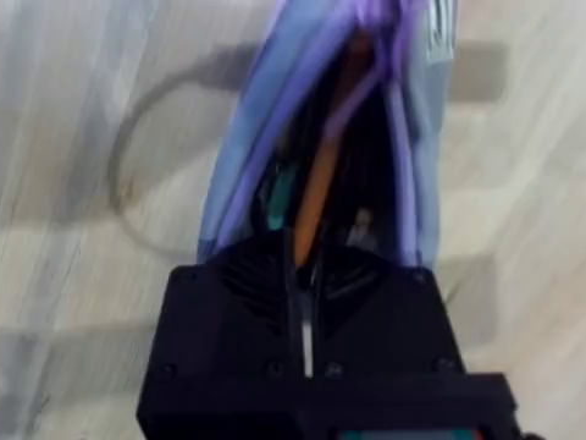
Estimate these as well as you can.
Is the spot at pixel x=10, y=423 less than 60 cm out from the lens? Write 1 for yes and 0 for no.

1

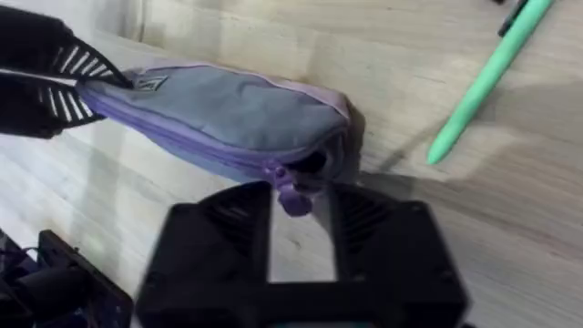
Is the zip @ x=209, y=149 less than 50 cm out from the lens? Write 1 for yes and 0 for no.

1

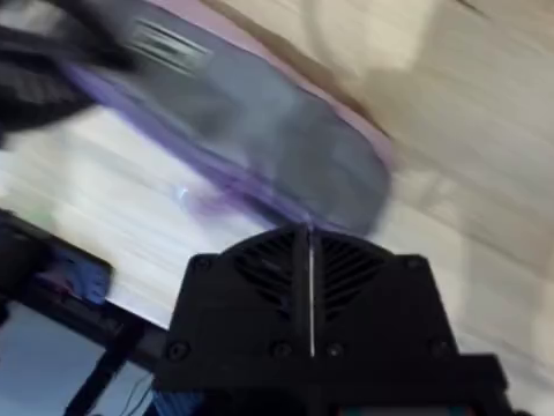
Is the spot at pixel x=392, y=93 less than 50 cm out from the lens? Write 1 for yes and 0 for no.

1

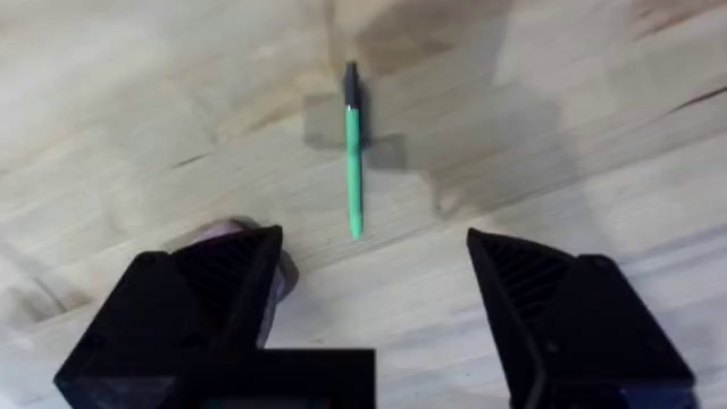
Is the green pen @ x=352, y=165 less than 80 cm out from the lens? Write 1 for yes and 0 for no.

1

